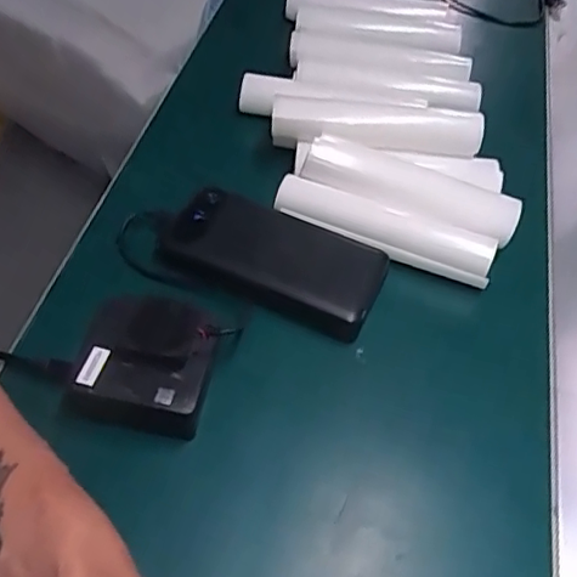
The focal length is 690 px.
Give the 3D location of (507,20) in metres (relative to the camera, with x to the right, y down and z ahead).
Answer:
(0.227, -0.279, 0.715)

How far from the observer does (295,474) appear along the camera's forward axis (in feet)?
1.367

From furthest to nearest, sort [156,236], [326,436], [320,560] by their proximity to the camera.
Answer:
[156,236]
[326,436]
[320,560]

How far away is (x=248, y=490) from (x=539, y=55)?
52.4 centimetres

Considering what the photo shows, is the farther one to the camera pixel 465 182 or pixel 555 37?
pixel 555 37

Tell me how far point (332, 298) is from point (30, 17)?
3.015 feet

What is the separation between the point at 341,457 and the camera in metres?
0.424

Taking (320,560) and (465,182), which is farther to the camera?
(465,182)

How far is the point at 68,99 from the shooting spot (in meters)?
1.204

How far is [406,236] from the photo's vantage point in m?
0.501

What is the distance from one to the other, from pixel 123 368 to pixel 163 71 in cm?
85.2

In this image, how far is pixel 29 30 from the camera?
3.666 feet

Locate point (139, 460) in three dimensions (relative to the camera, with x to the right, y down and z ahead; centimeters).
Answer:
(-8.8, 10.1, 41.0)

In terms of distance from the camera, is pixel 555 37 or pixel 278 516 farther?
pixel 555 37

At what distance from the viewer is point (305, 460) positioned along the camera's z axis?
1.380 ft

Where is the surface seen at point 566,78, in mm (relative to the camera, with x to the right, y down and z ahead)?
(287, -217, 713)

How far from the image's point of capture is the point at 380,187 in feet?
1.680

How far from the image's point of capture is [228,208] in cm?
49.9

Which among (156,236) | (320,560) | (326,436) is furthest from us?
(156,236)

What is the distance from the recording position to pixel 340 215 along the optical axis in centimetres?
51.0

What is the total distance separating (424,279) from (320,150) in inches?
4.90

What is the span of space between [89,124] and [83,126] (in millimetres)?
19

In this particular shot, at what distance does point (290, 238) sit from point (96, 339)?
15.9cm
